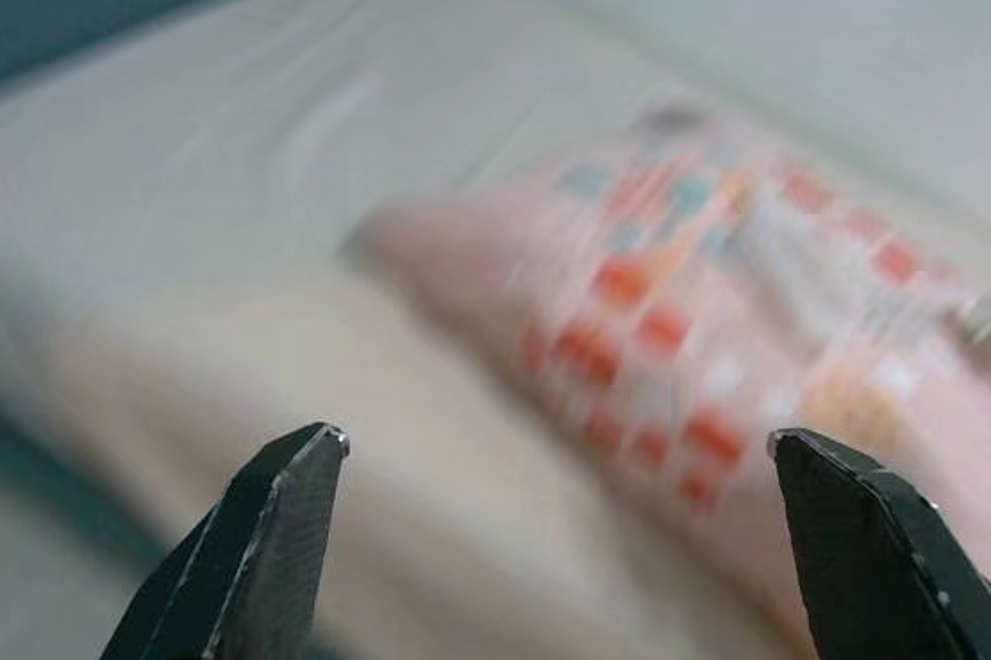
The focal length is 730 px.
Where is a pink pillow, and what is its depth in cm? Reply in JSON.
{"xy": [688, 298], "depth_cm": 46.5}
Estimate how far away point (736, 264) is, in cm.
47.6
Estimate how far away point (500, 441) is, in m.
0.50
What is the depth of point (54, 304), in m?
0.52
